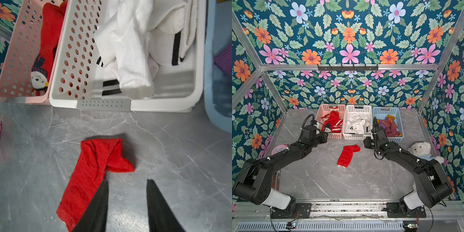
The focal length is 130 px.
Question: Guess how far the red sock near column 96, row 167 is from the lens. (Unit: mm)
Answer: 224 millimeters.

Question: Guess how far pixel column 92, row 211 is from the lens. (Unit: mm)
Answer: 68 millimeters.

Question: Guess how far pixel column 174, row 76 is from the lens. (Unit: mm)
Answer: 196 millimeters.

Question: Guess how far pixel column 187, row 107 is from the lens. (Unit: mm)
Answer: 107 millimeters.

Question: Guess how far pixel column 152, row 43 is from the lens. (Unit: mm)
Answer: 185 millimeters.

